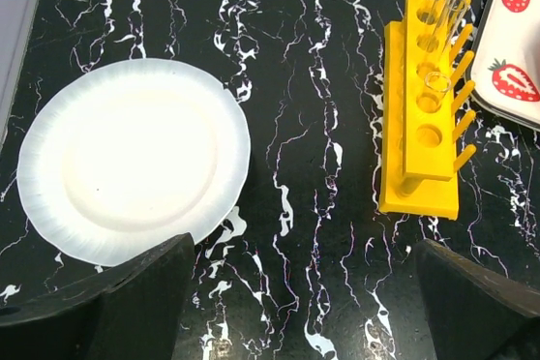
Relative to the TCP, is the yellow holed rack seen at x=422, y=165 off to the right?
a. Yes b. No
a.
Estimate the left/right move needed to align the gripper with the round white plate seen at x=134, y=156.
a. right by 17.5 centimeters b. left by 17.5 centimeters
b.
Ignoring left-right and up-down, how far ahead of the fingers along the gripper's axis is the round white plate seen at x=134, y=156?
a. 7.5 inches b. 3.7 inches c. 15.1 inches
a.
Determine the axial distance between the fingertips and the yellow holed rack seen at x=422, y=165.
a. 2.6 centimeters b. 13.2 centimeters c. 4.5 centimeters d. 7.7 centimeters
b.
